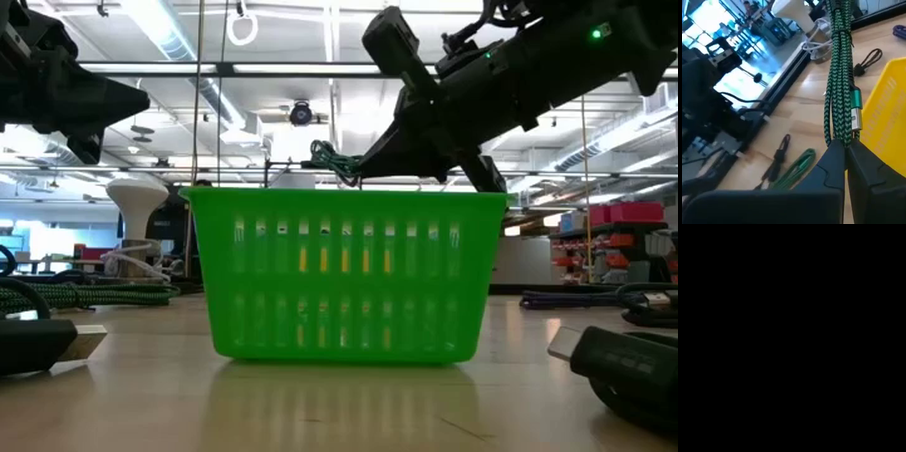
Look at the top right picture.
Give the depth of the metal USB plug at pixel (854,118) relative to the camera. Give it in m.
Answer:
0.100 meters
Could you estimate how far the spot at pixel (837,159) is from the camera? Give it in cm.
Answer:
7.7 centimeters
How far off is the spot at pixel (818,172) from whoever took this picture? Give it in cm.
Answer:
6.7 centimeters
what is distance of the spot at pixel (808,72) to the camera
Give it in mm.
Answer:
546 millimeters
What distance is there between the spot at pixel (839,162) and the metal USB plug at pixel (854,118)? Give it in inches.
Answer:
1.3 inches
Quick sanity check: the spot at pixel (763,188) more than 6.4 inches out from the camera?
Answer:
Yep
